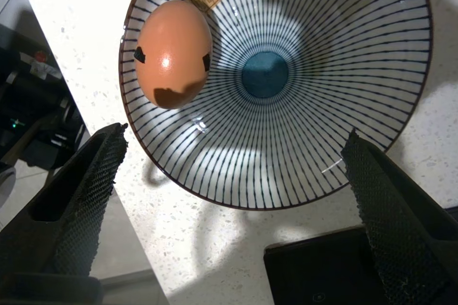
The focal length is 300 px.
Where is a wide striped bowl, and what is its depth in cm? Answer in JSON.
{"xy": [280, 174], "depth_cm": 22.0}
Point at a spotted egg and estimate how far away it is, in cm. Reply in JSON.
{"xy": [173, 51], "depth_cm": 15.0}
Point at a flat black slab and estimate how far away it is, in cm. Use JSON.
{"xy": [326, 267], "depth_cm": 26.6}
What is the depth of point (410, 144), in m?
0.229
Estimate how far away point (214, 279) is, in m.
0.282
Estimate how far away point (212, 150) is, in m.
0.217
